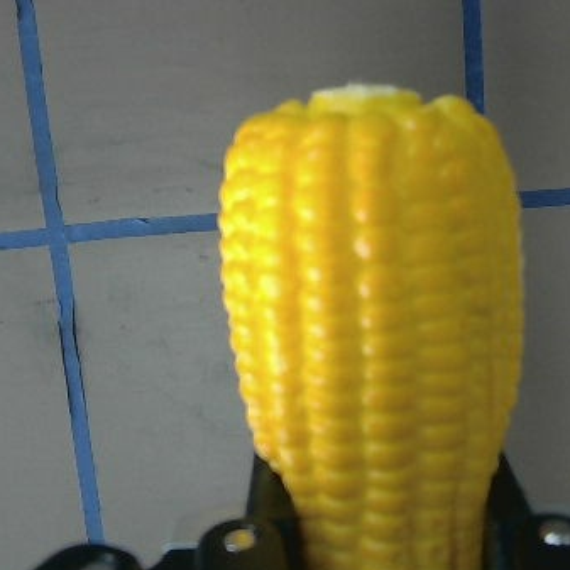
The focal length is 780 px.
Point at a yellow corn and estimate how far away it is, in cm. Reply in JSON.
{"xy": [378, 320], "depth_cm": 11.6}
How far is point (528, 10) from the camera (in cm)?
42.2
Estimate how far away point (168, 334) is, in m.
0.453
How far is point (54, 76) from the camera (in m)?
0.429
